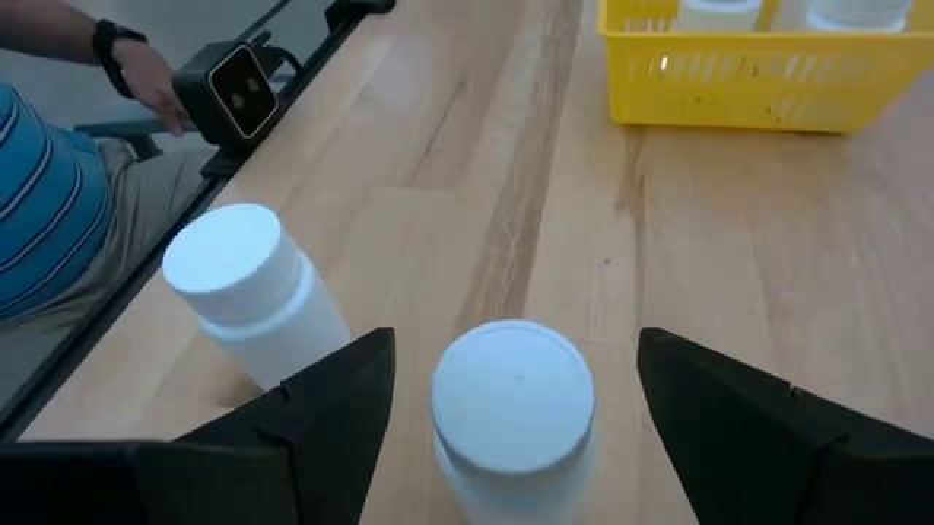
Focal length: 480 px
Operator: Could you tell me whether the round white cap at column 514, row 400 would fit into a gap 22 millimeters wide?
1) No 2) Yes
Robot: 1)
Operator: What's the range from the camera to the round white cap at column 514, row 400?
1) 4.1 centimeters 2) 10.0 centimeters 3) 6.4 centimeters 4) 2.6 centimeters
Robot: 2)
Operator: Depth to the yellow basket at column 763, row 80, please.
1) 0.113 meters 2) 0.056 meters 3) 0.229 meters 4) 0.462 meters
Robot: 3)
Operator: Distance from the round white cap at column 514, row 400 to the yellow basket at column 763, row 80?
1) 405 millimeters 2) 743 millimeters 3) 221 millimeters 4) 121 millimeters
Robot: 3)
